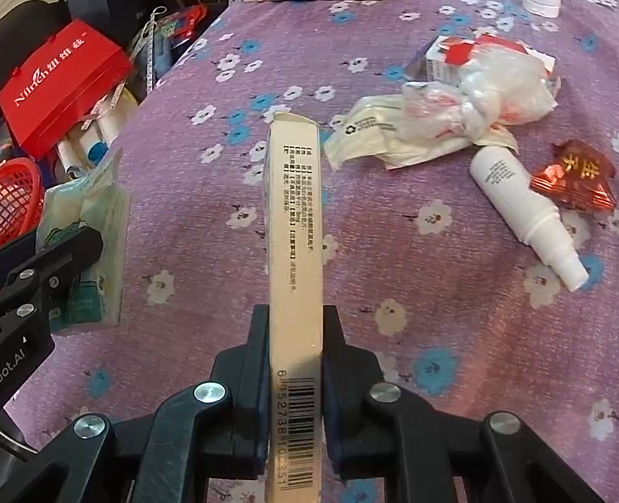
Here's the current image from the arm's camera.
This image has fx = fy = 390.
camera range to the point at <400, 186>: 249mm.
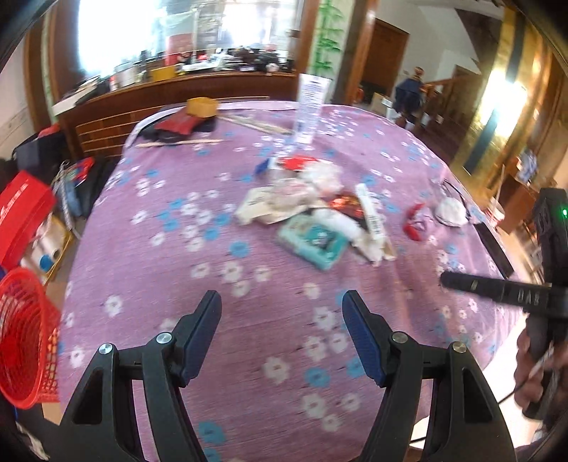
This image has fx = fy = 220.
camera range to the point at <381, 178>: 414mm.
